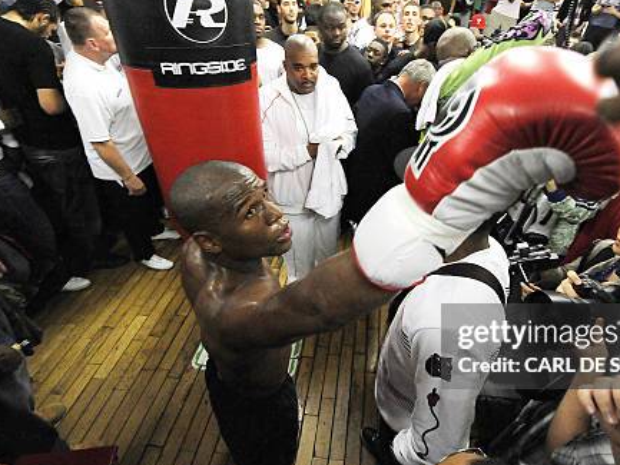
- depth of the video camera at (523, 246): 120.5 cm.
- the red and white boxing glove at (494, 159) tip-to-tip length: 32.6 cm.
